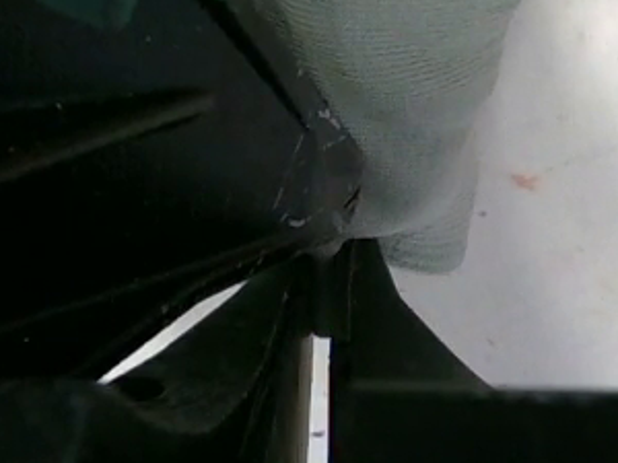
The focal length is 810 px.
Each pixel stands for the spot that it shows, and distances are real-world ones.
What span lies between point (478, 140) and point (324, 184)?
0.059m

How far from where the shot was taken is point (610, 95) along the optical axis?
15.0cm

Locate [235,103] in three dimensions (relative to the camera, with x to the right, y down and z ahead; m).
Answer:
(-0.008, -0.013, 0.084)

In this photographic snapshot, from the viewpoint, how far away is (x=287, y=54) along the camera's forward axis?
88mm

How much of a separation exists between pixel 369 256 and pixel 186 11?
0.061m

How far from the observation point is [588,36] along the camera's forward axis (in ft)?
0.476

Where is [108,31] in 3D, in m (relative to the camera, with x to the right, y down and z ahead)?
(-0.017, -0.016, 0.066)

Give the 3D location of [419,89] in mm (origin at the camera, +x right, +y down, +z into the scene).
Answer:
(15, -19, 109)

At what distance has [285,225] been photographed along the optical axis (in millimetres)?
105

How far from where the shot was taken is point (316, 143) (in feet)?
0.335

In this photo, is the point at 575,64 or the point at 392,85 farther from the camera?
the point at 575,64

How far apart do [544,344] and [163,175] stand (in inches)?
4.83

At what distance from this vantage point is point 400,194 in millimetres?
121

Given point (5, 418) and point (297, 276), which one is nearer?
point (5, 418)

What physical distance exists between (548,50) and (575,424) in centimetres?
12.6

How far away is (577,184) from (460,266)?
29mm

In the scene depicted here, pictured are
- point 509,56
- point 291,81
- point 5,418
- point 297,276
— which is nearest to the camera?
point 5,418

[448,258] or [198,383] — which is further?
[448,258]

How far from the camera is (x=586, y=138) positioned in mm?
155

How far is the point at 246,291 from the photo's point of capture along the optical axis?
0.110 metres

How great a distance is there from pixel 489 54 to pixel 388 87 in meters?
0.016

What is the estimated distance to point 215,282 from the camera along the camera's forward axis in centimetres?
9.7

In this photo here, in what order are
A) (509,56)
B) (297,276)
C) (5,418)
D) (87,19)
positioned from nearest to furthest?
(5,418)
(87,19)
(297,276)
(509,56)
